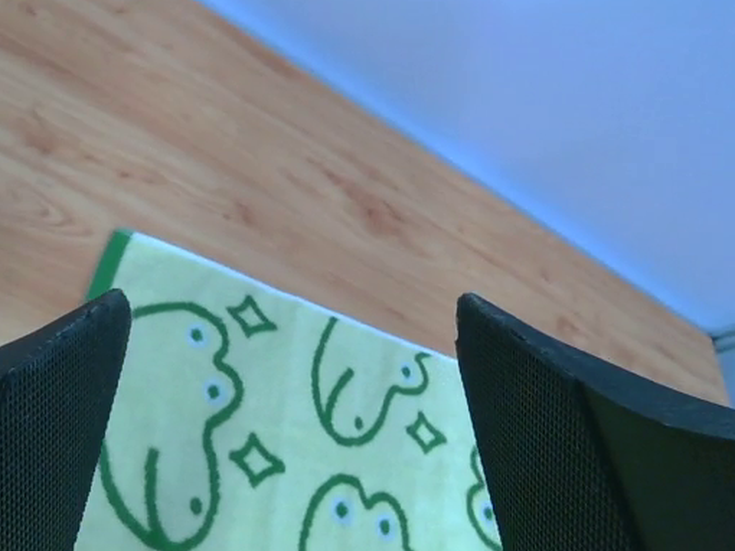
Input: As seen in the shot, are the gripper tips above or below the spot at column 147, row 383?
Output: above
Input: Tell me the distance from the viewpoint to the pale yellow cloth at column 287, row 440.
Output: 44.0 cm
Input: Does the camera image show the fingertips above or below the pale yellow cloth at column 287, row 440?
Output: above
